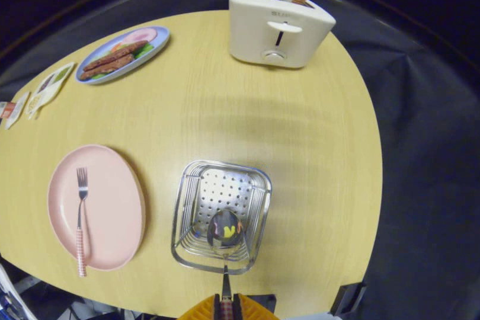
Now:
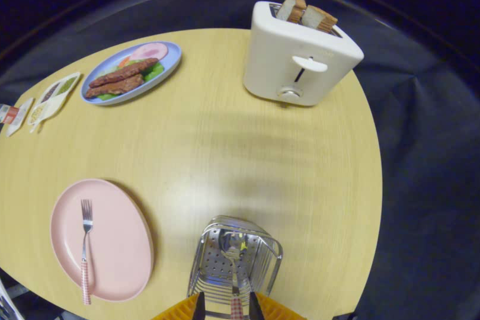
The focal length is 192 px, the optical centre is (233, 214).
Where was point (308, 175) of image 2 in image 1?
[300, 132]
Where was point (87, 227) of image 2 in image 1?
[83, 194]
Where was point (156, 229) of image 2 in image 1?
[149, 191]
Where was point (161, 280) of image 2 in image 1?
[155, 243]
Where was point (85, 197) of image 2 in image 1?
[81, 165]
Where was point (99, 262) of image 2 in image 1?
[95, 230]
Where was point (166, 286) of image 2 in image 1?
[159, 249]
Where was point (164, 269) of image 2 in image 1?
[158, 232]
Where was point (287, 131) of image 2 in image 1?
[276, 91]
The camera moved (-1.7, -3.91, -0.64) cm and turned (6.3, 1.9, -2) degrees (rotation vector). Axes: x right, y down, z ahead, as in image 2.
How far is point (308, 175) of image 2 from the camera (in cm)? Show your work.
Match in image 1: (300, 132)
Lens distortion: too large to triangulate
Estimated depth: about 25.7 cm
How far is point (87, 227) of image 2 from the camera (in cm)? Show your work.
Match in image 1: (83, 194)
Lens distortion: too large to triangulate
Estimated depth: about 23.6 cm
